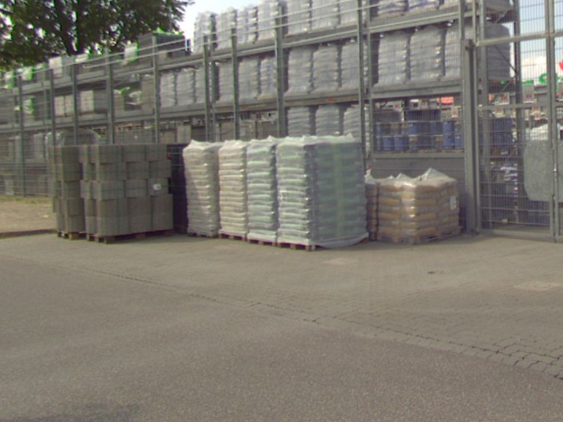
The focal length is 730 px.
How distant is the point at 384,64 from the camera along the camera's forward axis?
541 inches

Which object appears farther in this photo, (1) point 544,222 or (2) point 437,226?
(1) point 544,222

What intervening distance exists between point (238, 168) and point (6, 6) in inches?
1435

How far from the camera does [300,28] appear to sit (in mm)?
15653

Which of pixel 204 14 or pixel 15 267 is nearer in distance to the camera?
pixel 15 267

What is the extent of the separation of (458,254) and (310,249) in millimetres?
2199

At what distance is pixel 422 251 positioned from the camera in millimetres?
10297

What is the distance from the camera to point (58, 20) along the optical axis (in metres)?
47.5

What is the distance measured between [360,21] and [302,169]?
3932 millimetres

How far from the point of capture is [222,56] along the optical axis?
17.9m

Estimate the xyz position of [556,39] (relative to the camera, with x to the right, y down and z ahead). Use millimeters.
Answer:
(3955, -2403, 9923)

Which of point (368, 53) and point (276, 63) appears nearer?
point (368, 53)

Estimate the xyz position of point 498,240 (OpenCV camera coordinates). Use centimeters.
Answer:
(332, 47, 1089)

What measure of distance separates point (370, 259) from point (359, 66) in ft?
15.7

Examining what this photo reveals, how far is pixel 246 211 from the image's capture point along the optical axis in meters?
12.4

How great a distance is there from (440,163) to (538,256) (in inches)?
127

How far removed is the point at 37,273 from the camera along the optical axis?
1073cm

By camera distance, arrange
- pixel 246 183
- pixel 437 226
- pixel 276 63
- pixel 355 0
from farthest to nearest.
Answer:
pixel 276 63 → pixel 355 0 → pixel 246 183 → pixel 437 226

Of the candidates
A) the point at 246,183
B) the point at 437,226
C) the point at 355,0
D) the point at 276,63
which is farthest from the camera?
the point at 276,63

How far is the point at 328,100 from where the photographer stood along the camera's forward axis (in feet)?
49.1

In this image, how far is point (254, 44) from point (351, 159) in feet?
21.8

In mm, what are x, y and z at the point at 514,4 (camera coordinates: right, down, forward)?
(3508, -3042, 10468)

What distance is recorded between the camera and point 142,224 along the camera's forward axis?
43.8 feet
